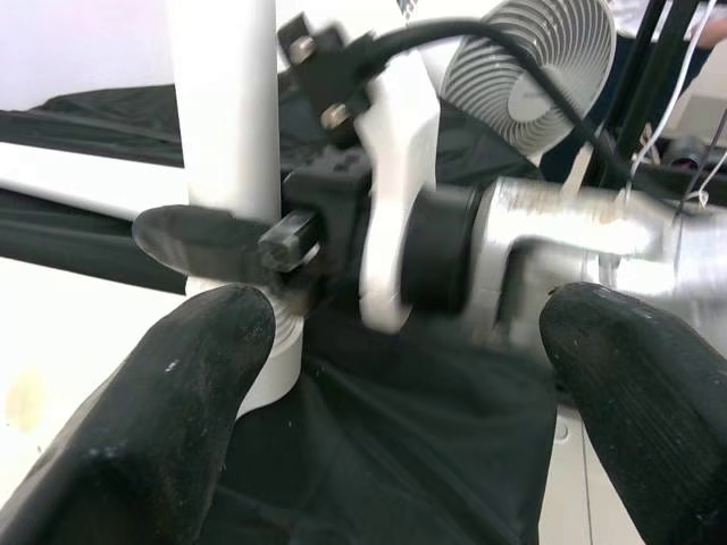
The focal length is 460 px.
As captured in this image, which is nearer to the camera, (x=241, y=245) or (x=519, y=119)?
(x=241, y=245)

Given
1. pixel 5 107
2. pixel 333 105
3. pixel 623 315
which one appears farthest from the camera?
pixel 5 107

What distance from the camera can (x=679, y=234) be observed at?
134mm

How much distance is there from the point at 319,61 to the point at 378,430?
0.503 ft

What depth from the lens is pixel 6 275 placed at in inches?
10.20

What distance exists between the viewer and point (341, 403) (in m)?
0.217

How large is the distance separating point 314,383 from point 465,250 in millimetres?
119

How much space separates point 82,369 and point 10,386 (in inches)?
1.07

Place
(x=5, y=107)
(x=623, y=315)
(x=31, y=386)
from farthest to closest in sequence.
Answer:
1. (x=5, y=107)
2. (x=31, y=386)
3. (x=623, y=315)

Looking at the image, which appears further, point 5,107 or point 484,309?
point 5,107

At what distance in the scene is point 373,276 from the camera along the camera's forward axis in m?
0.142

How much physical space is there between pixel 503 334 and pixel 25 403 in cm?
19.7

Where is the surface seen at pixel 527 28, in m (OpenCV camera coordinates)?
(0.178, -0.271, 0.513)

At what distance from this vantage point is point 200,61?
0.456 feet

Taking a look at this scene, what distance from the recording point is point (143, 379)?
0.061 m

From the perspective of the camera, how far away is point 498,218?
0.140 metres

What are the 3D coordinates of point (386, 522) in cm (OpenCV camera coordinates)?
(0.7, 9.6, 17.5)

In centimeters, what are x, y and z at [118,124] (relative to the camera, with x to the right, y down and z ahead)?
(-24.5, -14.4, 44.8)

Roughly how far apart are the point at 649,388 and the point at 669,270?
3.03 inches

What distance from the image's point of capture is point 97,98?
0.490 metres

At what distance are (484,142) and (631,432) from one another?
468 millimetres

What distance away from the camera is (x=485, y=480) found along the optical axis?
0.191 m

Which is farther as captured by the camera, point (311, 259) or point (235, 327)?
point (311, 259)
